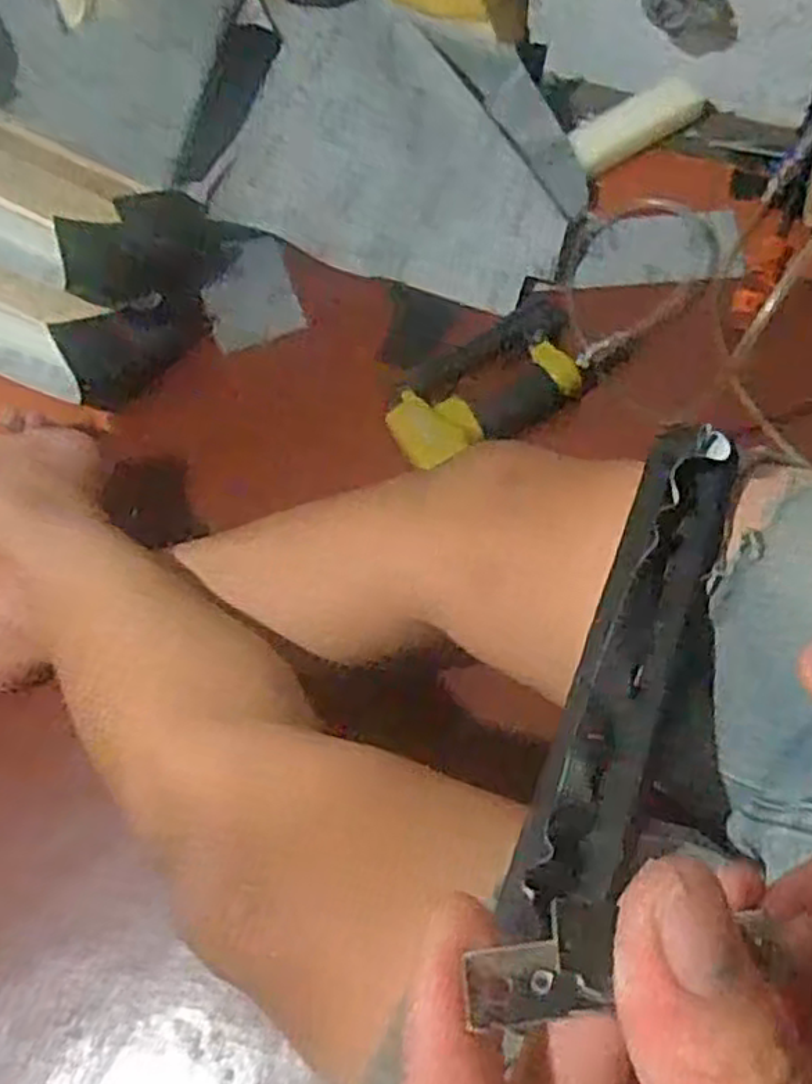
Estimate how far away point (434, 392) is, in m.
0.776
